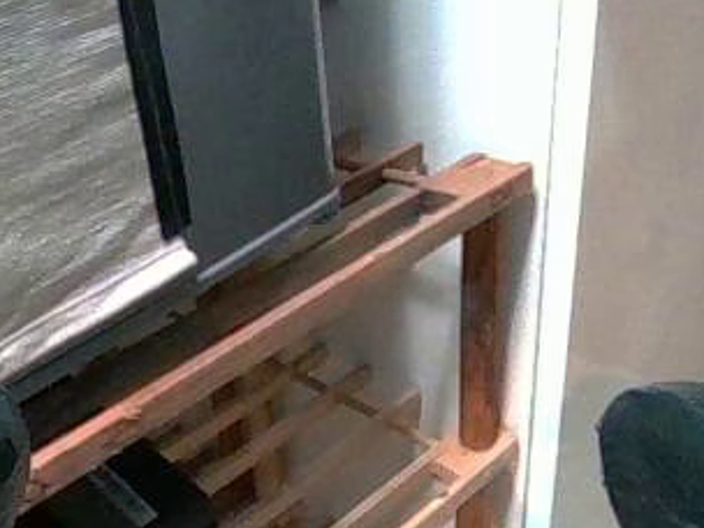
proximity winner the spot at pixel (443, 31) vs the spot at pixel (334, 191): spot at pixel (334, 191)
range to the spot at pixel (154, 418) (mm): 365
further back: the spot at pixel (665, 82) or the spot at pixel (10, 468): spot at pixel (665, 82)
